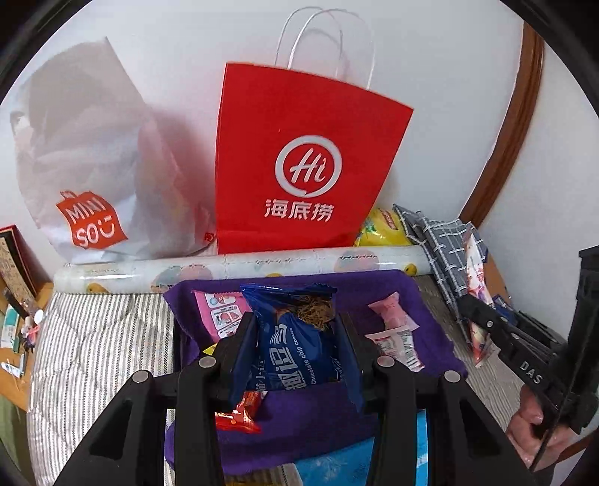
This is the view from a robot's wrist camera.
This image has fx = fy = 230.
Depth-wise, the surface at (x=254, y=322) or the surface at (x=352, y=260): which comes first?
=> The surface at (x=254, y=322).
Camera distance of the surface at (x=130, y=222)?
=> About 0.212 metres.
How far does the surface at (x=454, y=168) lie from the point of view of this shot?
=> About 0.447 metres.
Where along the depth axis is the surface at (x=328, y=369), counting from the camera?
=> About 0.102 metres.
